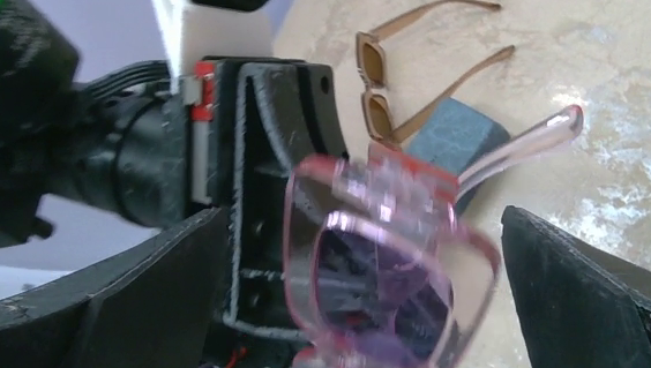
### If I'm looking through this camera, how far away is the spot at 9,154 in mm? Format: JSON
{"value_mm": 218}

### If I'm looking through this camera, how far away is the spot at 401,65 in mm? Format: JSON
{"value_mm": 538}

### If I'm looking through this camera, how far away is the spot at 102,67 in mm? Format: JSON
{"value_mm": 693}

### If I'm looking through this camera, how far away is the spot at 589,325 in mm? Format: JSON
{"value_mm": 90}

